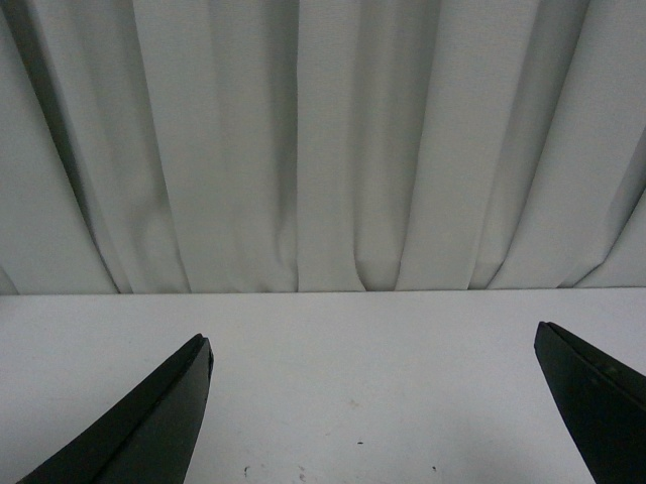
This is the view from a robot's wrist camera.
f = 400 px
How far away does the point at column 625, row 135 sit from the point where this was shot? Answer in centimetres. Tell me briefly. Roughly 39.4 centimetres from the viewpoint.
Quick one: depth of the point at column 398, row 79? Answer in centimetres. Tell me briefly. Approximately 39.2 centimetres.
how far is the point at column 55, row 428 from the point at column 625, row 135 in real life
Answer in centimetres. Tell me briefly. approx 62.6 centimetres
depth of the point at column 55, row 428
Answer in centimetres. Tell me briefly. Roughly 38.3 centimetres from the viewpoint.
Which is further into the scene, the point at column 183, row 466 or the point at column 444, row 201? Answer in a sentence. It's the point at column 444, row 201.
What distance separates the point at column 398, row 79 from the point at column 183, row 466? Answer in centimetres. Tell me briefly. Roughly 38.5 centimetres in a straight line.
